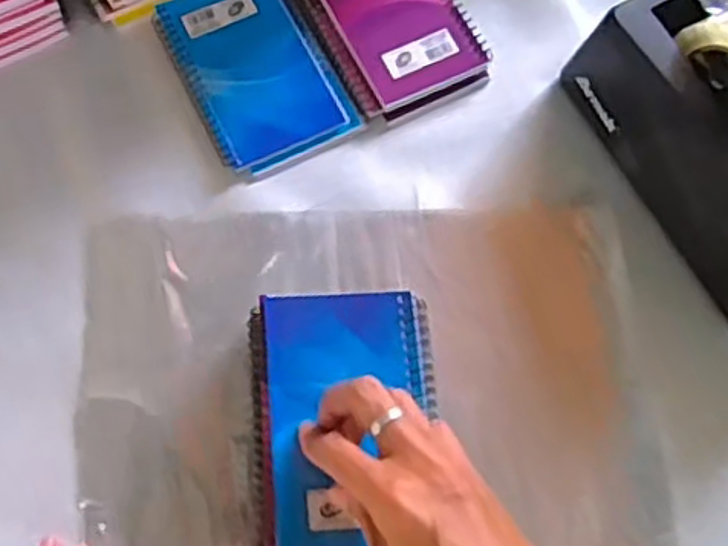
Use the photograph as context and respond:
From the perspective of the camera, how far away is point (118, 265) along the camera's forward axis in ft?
1.66

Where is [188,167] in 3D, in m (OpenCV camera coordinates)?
(-0.113, -0.068, 0.533)

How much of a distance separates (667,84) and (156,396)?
34.1 centimetres

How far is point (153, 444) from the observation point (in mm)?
489

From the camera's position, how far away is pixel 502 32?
1.948 ft

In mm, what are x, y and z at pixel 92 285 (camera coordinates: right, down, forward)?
(-165, 7, 505)

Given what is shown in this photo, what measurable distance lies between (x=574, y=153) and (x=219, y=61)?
24.1cm

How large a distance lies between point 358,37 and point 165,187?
165mm

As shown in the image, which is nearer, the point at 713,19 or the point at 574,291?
the point at 713,19

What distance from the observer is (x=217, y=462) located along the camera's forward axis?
498 mm

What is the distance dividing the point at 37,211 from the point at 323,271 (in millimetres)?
185

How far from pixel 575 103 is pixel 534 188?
6.9cm

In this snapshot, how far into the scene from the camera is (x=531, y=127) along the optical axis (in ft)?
1.90

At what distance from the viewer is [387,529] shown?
0.39m

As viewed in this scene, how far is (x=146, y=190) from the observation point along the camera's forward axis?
527 millimetres

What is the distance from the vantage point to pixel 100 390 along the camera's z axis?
1.600 ft

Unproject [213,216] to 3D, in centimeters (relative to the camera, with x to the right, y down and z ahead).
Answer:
(-9.5, -3.6, 52.7)

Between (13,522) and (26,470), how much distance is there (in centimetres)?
2.7

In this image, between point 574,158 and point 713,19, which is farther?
point 574,158

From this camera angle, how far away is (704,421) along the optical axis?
547mm
